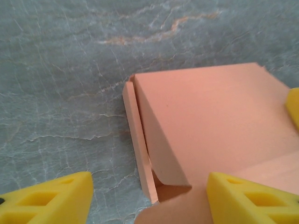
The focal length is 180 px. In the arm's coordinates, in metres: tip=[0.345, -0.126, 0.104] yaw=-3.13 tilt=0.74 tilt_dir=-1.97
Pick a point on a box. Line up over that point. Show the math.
Box: at (210, 121)
Spot straight below the gripper: (118, 167)
Offset right in the picture ≈ 0.050 m
Offset up in the picture ≈ 0.035 m
Picture right, in the arm's axes = (cos(yaw), sin(yaw)) = (cos(-3.13), sin(-3.13)) = (-1.000, -0.012)
Picture up, in the arm's axes = (-sin(yaw), cos(yaw)) = (0.012, -1.000)
Move = offset right × picture right + offset up × picture up = 0.050 × (-1.000, -0.012) + 0.035 × (0.012, -1.000) = (-0.050, -0.036) m
Target = tip + move = (0.345, -0.126) + (-0.050, -0.036) = (0.295, -0.162) m
Distance to move = √((-0.050)² + (-0.036)²) = 0.062 m
Lined up before moving (within 0.02 m)? 0.062 ≥ 0.02, so no
